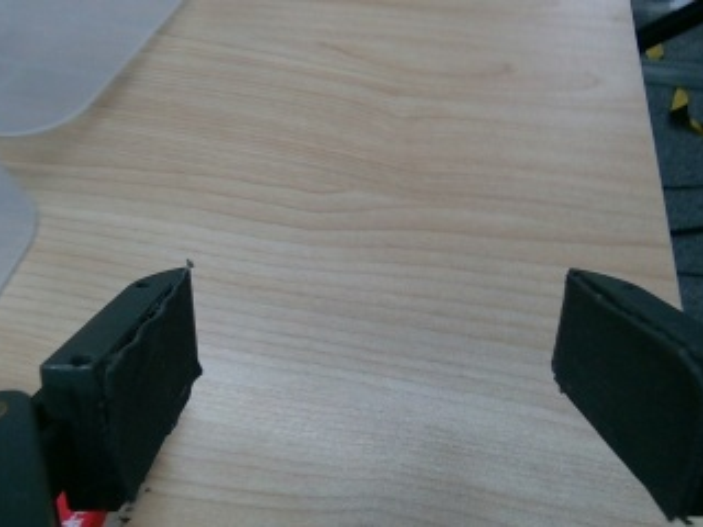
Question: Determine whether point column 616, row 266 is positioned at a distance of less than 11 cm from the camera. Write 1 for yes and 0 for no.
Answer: 0

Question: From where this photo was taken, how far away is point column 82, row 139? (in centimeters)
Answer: 22.0 cm

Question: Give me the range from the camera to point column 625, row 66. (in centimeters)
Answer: 24.9 cm

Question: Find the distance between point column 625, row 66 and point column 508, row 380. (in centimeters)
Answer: 18.6 cm

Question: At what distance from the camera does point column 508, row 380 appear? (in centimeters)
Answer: 16.3 cm

